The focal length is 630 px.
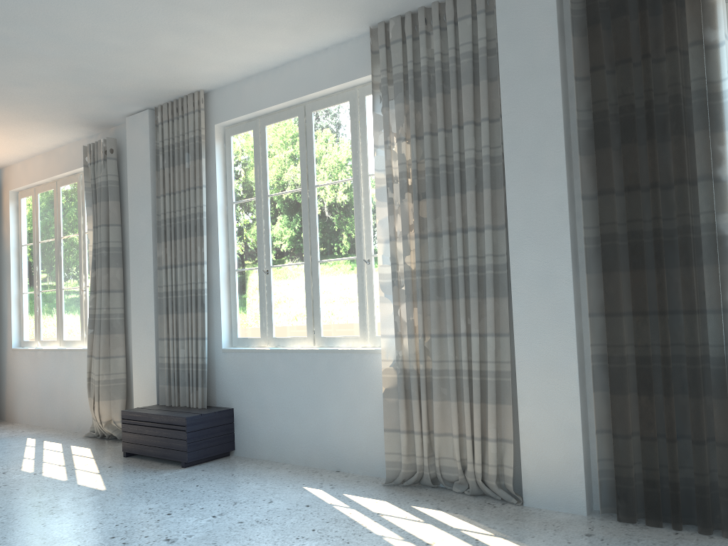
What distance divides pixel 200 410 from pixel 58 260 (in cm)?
332

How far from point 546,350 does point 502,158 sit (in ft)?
3.92

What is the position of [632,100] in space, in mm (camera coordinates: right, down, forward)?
(1444, -970, 3391)

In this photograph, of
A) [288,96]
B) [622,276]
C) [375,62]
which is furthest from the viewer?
[288,96]

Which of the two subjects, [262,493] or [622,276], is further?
[262,493]

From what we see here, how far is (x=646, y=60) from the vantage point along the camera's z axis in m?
3.35

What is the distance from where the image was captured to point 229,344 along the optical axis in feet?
18.4

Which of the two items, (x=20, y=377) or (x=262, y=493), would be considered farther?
(x=20, y=377)

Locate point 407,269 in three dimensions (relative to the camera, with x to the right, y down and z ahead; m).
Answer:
(0.29, -0.08, 4.27)

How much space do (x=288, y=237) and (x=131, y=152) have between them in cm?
213

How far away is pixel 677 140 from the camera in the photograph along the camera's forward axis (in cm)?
325

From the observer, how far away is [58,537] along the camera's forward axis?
356cm

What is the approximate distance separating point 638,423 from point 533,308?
0.84m

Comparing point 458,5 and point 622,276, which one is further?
point 458,5

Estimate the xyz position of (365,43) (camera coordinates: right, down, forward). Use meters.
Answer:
(0.01, -1.75, 4.63)

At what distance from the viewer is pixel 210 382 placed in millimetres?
5639

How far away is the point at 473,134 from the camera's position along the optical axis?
4004 millimetres

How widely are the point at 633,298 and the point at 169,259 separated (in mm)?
4085

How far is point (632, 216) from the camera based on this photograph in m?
3.38

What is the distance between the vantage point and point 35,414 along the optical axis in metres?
7.53

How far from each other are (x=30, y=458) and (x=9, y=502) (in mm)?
1540

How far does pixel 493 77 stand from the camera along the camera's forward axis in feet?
13.1

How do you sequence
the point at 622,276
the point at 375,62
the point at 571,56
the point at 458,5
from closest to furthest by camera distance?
the point at 622,276, the point at 571,56, the point at 458,5, the point at 375,62
